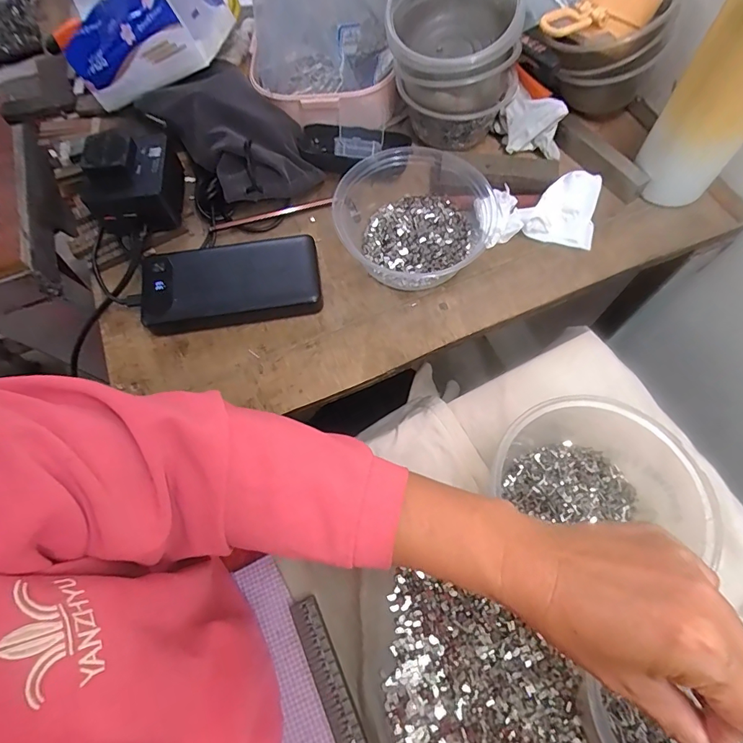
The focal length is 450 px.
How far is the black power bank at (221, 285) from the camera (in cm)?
40.5
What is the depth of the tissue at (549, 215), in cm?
41.9
